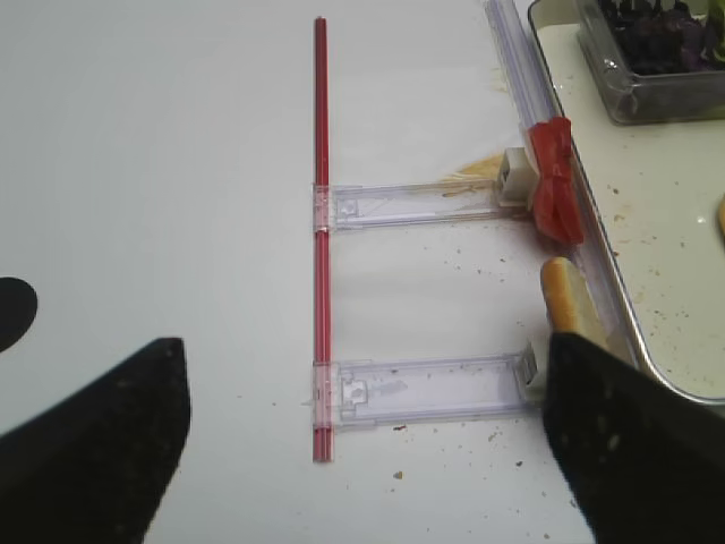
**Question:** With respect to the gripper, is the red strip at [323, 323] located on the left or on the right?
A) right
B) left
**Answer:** B

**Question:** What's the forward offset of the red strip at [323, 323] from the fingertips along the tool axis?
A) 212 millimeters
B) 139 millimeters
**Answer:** A

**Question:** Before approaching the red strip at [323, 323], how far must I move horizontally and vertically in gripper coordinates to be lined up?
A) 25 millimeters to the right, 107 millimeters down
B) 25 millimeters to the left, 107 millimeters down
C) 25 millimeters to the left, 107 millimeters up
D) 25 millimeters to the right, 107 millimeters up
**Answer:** B

